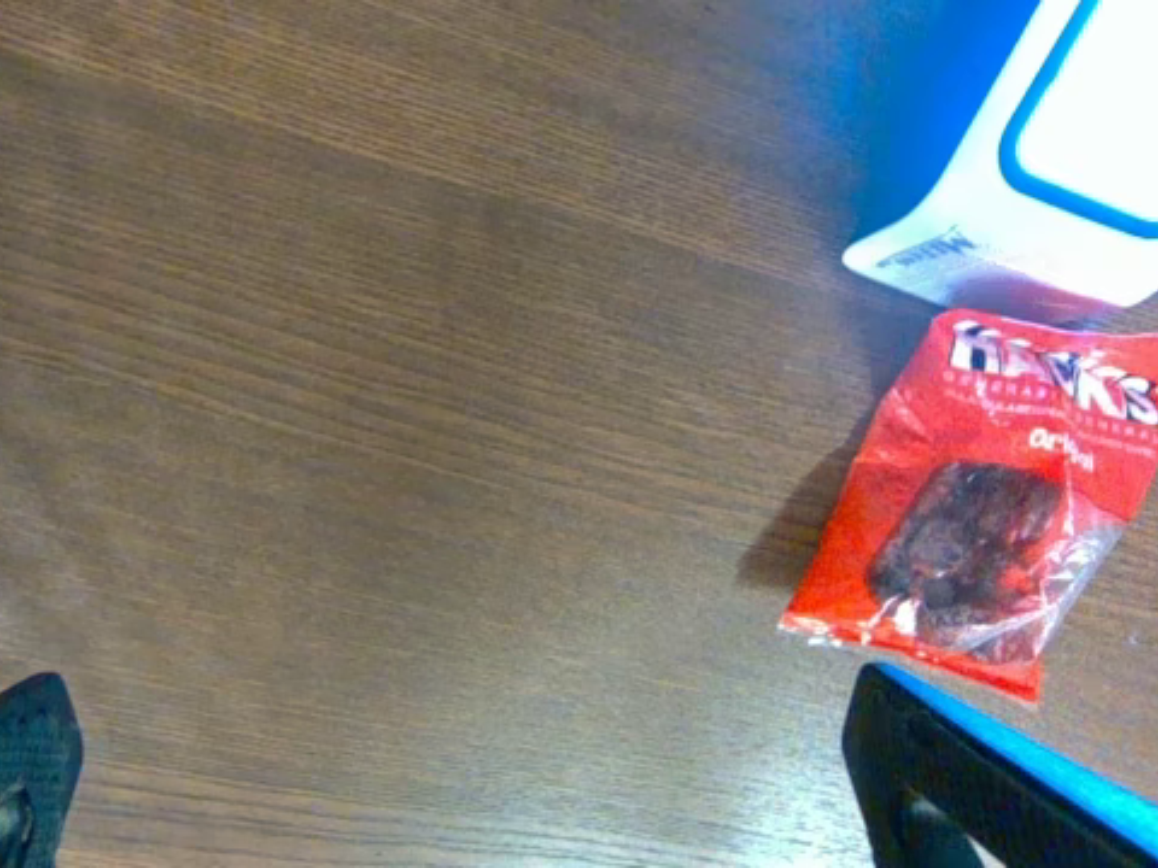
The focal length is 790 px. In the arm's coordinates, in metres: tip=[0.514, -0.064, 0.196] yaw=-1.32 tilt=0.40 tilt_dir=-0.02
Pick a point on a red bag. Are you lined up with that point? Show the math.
Red bag: at (1031, 411)
Spot straight below the gripper: (404, 483)
Offset right in the image ≈ 0.217 m
Offset up in the image ≈ 0.031 m
Image right, in the arm's axes = (cos(yaw), sin(yaw)) = (cos(-1.32), sin(-1.32)) = (0.248, -0.969)
Image up, in the arm's axes = (-sin(yaw), cos(yaw)) = (0.969, 0.248)
Move = offset right * image right + offset up * image up = 0.217 * (0.248, -0.969) + 0.031 * (0.969, 0.248) = (0.084, -0.203) m
New position = tip + move = (0.514, -0.064) + (0.084, -0.203) = (0.598, -0.267) m
Distance to move = sqrt(0.084^2 + (-0.203)^2) = 0.220 m
Lined up (within 0.02 m)? 0.220 >= 0.02, so no
